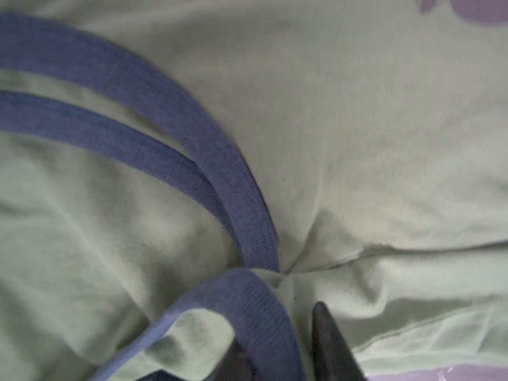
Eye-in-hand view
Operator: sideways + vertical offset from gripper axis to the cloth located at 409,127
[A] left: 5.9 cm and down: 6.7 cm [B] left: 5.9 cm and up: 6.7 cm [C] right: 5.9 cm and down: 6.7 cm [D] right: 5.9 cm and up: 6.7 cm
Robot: D
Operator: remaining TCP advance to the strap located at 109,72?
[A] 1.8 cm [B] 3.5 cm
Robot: B
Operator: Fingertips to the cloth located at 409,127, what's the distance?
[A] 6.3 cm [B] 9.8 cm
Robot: B
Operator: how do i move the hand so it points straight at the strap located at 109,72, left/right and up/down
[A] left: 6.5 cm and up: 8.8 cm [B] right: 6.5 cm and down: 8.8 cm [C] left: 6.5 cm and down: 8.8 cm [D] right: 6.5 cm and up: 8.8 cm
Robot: A
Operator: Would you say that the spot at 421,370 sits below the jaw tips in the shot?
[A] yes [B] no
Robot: A
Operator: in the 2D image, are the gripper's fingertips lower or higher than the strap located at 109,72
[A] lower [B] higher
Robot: A
